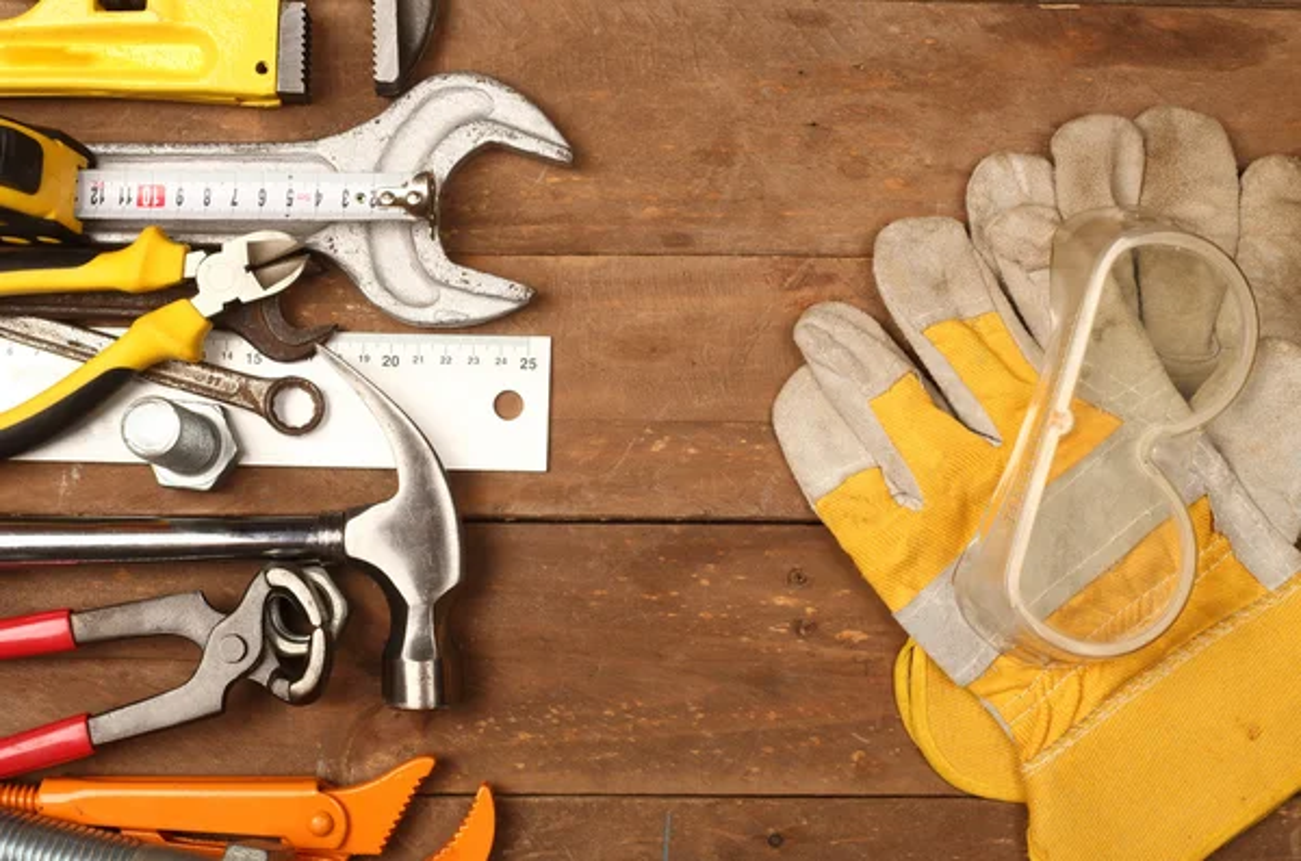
Q: What would a ruler say the hammer head at (408, 556) is, lengthwise? Give it in meters.
A: 0.126m
Q: Planning a pinch grasp: is the hammer head at (408, 556) narrower than the 0.02m finger gap? (yes/no)
A: No
Q: For a two-finger grasp, how wide is the hex bolt at (181, 441)? Give it in meters.
A: 0.031m
Q: For a 0.043m opening, is the pliers jaw at (243, 270) narrow enough? (yes/no)
A: Yes
Q: length the pliers jaw at (243, 270) please
Give it in meters.
A: 0.044m
